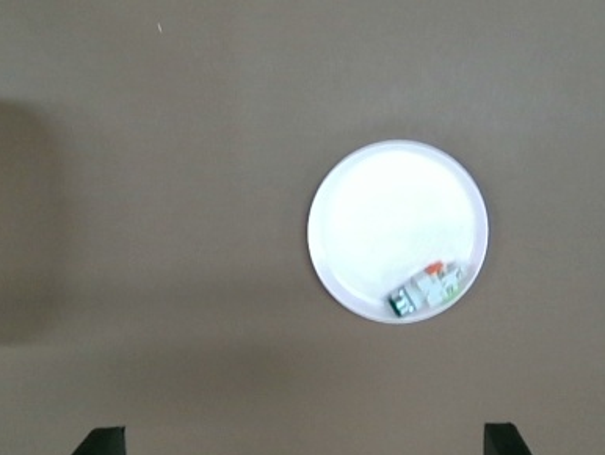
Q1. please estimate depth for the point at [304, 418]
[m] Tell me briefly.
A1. Depth: 0.650 m.

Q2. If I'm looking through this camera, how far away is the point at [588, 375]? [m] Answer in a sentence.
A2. The point at [588, 375] sits about 0.629 m away.

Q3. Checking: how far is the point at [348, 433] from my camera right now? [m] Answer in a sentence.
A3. Its depth is about 0.649 m.

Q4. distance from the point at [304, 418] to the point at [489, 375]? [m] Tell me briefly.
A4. Close to 0.202 m.

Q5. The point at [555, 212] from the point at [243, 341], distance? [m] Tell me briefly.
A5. Roughly 0.355 m in a straight line.

